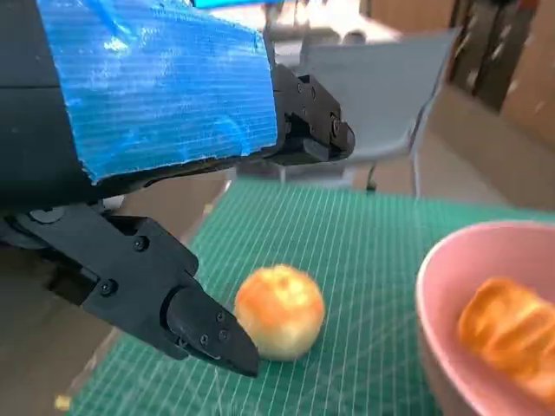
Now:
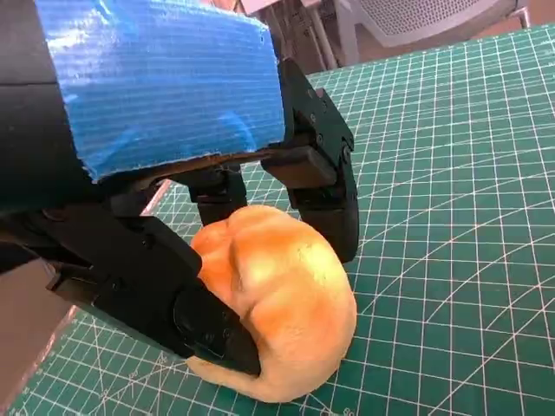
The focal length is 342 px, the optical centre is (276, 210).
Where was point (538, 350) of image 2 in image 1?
[388, 344]
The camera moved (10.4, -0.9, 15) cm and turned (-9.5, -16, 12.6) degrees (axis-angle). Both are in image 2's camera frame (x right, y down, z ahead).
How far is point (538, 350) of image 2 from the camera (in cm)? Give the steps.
Match in image 1: (388, 344)
Lens distortion: small
With the camera's turn undone = (388, 344) rotated by (9.5, 16, -12.6) degrees = (523, 256)
Shift in y = 256 - 350 = -94 px
Pixels from centre = 256 - 210 = 46 px
Depth = (focal length * move down - pixels from centre * move ahead) / shift = (342 * (-0.9) - 46 * 15) / (-94) = (-307.8 - 690) / (-94) = -997.8 / (-94) = 10.6 cm
